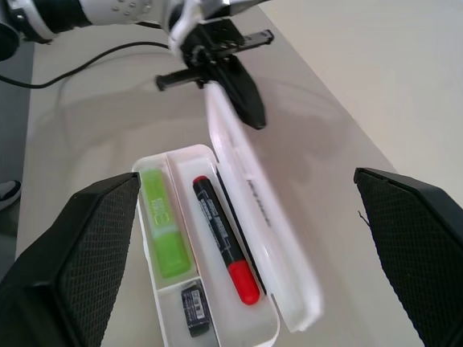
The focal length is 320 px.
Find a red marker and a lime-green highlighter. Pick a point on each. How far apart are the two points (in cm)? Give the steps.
Red marker: at (240, 274), depth ≈ 24.8 cm
Lime-green highlighter: at (173, 259), depth ≈ 26.4 cm
Gap in the image plane ≈ 5.6 cm
Depth gap = 26.4 - 24.8 = 1.6 cm
Total distance = sqrt(gap in the image plane^2 + depth gap^2) = sqrt(5.6^2 + 1.6^2) = 5.8 cm
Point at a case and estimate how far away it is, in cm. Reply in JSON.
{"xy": [251, 327], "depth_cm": 25.0}
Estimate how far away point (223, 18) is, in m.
0.28
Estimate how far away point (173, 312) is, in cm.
25.4
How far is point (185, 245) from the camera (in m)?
0.28
